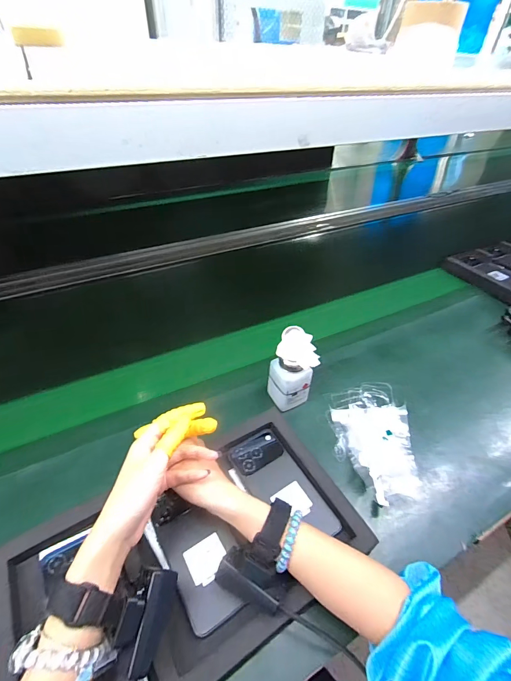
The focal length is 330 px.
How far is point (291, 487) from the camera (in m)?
0.430
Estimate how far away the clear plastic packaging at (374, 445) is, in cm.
51.0
